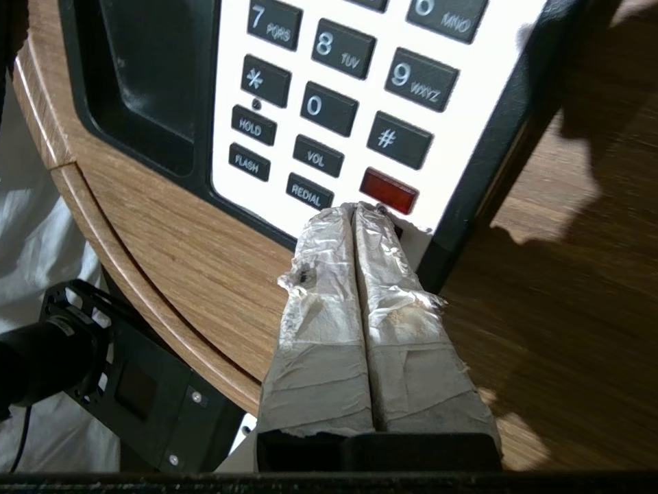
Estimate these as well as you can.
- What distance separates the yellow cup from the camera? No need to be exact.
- This image doesn't seem to have a yellow cup in it.
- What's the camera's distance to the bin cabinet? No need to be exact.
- I can't see the bin cabinet here.
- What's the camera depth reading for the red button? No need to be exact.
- Looks like 11 cm.
